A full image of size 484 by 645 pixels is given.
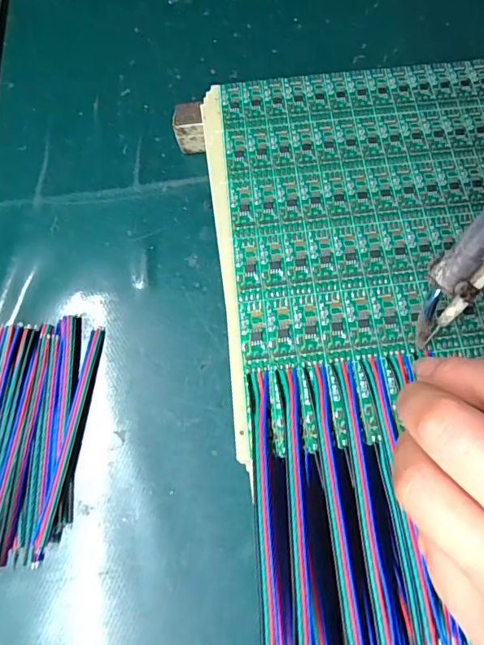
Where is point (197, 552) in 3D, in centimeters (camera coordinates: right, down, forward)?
(-1.8, 9.5, 23.1)

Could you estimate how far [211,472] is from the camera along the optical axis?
9.40 inches

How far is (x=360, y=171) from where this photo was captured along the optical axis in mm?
232

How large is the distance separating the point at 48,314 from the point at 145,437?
0.276ft

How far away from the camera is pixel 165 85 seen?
308 millimetres

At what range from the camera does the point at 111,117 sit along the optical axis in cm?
30.3

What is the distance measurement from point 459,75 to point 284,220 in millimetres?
138

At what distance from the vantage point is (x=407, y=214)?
0.22 metres

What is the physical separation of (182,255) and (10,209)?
0.11 m

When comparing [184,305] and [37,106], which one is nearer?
[184,305]

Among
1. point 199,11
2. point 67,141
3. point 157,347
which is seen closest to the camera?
point 157,347

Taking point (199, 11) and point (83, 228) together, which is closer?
point (83, 228)

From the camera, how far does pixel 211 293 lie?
263mm

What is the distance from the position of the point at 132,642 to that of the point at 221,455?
0.07 m

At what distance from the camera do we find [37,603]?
232mm

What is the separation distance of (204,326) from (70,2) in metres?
0.28

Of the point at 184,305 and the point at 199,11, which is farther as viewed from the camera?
the point at 199,11

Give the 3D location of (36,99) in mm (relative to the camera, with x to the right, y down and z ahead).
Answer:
(-138, -151, 310)

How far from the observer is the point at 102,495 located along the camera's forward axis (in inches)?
9.48

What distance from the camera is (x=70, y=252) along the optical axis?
0.28m

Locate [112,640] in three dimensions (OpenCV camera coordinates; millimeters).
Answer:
(-50, 124, 226)

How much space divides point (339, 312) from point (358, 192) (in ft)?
0.21

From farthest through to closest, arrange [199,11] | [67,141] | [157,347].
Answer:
[199,11], [67,141], [157,347]
